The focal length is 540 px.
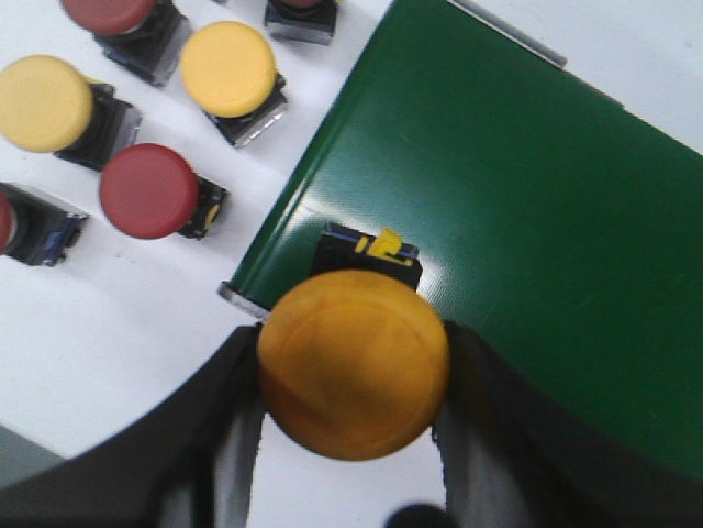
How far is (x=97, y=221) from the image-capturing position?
28.8 centimetres

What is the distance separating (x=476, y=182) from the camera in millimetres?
232

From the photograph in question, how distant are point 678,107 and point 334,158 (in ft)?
0.695

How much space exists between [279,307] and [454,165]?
13.9cm

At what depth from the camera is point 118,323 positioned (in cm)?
28.8

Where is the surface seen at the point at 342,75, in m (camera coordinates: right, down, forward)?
(-0.006, -0.089, 0.294)

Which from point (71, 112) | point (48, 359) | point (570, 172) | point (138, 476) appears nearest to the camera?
point (138, 476)

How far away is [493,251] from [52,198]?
0.742 feet

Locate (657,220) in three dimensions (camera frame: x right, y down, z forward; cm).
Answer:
(13.3, -0.8, 23.8)

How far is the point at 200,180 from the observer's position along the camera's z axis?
0.829ft

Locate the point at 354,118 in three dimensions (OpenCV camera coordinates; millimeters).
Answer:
(1, -51, 228)

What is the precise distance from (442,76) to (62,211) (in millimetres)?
188

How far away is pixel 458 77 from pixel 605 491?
0.195 metres

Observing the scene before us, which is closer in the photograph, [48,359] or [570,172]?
[570,172]

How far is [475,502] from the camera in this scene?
9.5cm

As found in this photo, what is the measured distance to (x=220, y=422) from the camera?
85mm

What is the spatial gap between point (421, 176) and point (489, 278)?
0.053 metres

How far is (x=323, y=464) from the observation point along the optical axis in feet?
0.972

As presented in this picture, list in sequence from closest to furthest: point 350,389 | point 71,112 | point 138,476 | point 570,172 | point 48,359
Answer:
point 138,476 → point 350,389 → point 71,112 → point 570,172 → point 48,359

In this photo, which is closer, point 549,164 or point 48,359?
point 549,164

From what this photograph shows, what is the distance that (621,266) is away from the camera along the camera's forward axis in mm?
237

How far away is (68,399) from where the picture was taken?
0.286 metres
